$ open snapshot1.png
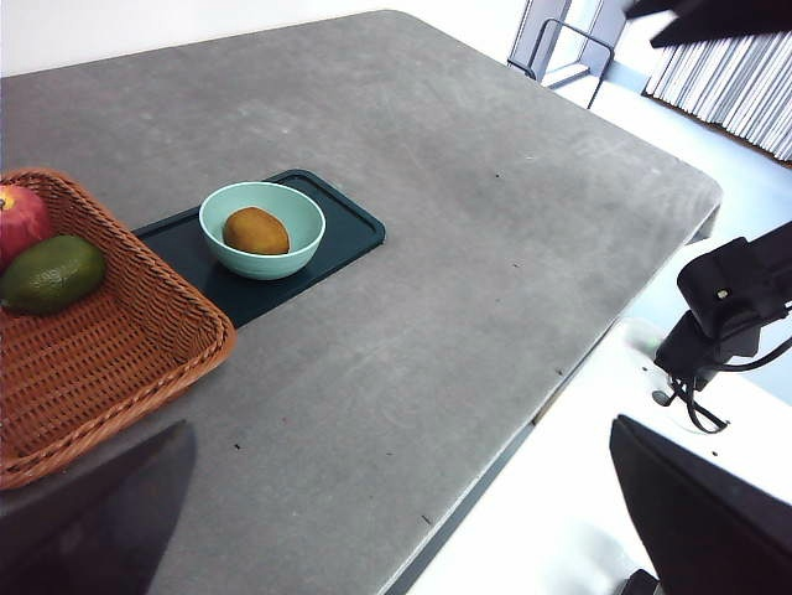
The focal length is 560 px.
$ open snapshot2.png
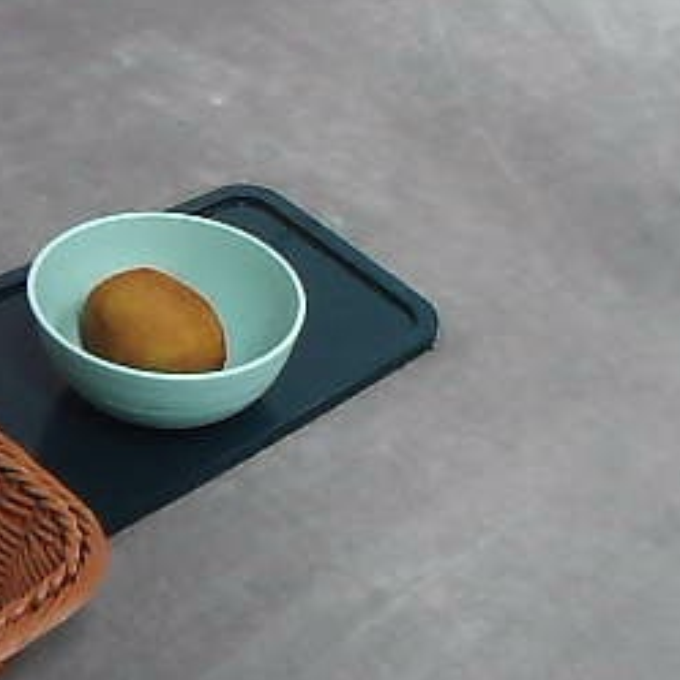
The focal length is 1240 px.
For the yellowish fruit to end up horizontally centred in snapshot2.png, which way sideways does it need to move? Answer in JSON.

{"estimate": "right"}

